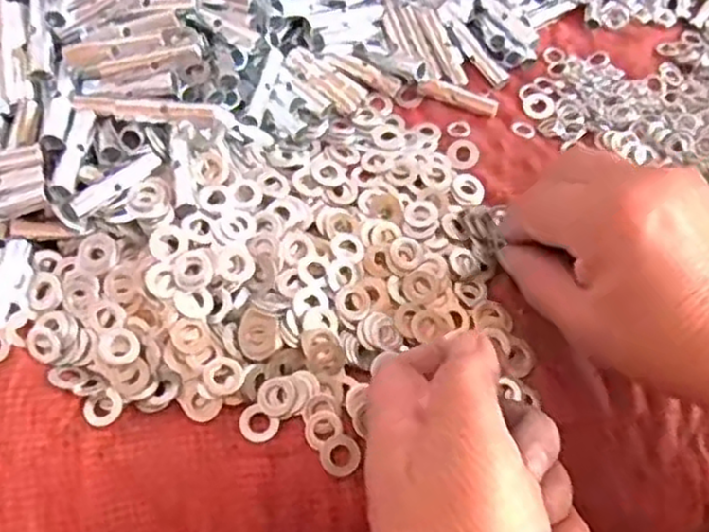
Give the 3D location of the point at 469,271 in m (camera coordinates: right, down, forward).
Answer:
(0.053, 0.002, 0.337)

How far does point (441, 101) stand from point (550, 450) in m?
0.200

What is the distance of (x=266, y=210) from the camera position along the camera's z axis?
0.324 metres

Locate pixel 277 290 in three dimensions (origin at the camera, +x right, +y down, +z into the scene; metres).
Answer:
(-0.033, 0.010, 0.312)

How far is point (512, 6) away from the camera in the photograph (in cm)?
39.7

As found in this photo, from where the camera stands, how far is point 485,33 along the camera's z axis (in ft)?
1.297

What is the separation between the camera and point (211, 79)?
1.103 feet

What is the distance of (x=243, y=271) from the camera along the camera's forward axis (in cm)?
31.1

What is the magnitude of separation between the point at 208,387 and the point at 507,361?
0.129 meters

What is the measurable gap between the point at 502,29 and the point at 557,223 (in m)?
0.156

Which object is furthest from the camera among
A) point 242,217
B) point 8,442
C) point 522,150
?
point 522,150

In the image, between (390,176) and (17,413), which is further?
(390,176)

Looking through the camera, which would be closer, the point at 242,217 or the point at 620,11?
the point at 242,217

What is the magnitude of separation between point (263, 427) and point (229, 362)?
0.097 ft

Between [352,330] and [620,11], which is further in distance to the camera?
[620,11]

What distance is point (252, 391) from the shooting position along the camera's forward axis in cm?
29.7

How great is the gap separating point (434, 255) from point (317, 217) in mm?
56

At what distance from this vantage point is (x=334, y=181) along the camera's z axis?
34.6 centimetres

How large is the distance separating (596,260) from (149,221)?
0.181 meters

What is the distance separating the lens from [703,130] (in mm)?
355

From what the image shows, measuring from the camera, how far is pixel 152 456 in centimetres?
28.5

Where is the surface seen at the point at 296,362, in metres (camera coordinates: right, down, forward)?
(-0.024, 0.040, 0.306)

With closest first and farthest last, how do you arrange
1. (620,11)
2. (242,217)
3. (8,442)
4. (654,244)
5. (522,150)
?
1. (654,244)
2. (8,442)
3. (242,217)
4. (522,150)
5. (620,11)
